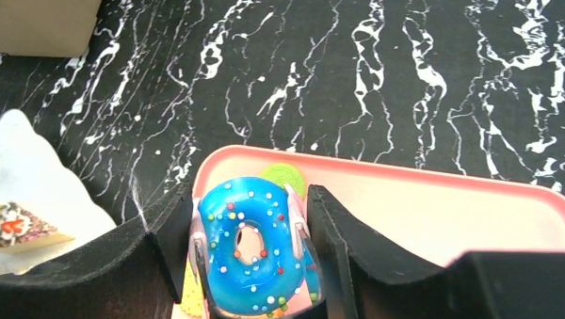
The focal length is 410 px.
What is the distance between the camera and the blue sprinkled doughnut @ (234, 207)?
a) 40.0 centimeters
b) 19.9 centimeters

b

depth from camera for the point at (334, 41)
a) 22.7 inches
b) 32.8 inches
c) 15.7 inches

c

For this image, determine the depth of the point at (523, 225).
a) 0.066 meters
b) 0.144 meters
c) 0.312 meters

c

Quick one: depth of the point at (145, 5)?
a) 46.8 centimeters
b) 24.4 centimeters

a

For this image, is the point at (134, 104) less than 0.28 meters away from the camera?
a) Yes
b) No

b

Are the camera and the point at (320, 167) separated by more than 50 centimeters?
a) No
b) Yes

a

